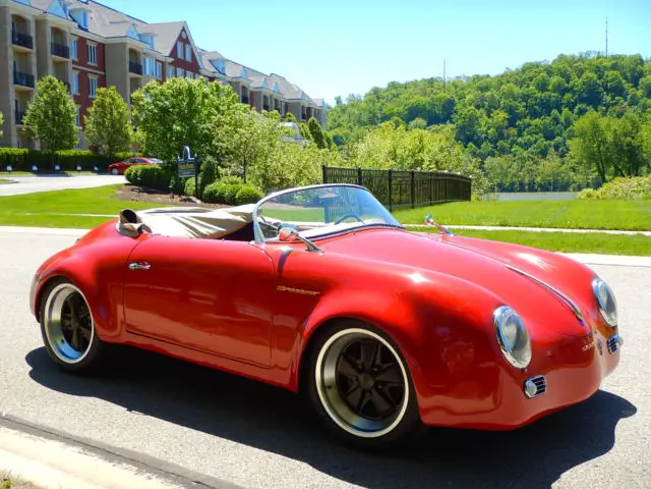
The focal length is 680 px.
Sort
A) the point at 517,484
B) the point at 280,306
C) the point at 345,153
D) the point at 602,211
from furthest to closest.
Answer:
the point at 345,153 > the point at 602,211 > the point at 280,306 > the point at 517,484

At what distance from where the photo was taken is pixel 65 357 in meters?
4.83

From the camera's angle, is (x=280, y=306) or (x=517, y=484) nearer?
(x=517, y=484)

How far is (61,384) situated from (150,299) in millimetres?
991

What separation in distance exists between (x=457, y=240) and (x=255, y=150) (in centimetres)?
2625

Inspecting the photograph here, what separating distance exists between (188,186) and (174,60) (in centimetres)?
4661

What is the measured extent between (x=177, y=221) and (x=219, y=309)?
1.20 metres

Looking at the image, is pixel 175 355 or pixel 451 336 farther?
pixel 175 355

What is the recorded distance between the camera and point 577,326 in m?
3.49

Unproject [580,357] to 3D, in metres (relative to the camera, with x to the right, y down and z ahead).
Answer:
(1.27, 0.56, 3.36)

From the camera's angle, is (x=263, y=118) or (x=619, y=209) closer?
(x=619, y=209)

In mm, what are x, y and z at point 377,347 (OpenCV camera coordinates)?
(264, 520, 3408)

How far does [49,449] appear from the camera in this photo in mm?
3451

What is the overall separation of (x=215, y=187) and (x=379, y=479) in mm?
26927

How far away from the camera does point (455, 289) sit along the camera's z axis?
327 centimetres

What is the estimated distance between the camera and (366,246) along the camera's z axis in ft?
13.4

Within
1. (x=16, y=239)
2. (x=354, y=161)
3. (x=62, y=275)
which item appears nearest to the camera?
(x=62, y=275)

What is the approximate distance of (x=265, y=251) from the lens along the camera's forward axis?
12.8 feet

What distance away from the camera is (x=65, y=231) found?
16734 mm

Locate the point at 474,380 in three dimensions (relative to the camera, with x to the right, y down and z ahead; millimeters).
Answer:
(671, 612, 3049)

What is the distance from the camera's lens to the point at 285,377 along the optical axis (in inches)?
144

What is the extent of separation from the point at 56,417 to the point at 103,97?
5236 cm

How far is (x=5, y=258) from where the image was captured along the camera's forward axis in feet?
37.4
